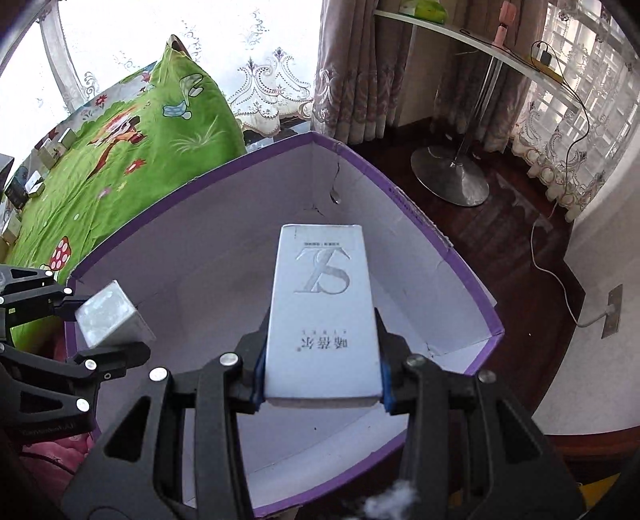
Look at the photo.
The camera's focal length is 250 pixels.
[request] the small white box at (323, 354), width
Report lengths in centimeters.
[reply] roughly 4 centimeters
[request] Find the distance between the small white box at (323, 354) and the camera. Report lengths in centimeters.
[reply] 8 centimeters or so.
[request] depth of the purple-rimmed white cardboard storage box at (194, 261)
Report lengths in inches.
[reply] Close to 10 inches.
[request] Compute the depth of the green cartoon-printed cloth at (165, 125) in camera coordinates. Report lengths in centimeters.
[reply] Close to 24 centimeters.
